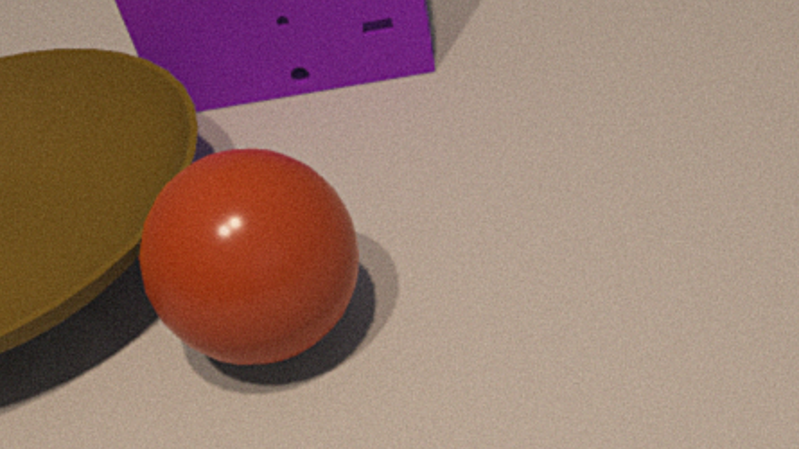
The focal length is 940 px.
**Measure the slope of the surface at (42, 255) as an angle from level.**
0 degrees

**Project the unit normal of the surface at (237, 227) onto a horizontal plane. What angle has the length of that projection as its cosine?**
54 degrees

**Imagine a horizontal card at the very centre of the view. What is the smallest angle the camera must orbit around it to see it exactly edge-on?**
40 degrees

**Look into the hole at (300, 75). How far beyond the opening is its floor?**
0.4 in

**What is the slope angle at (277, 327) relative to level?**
89 degrees

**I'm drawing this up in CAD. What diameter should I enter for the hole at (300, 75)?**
0.3 in

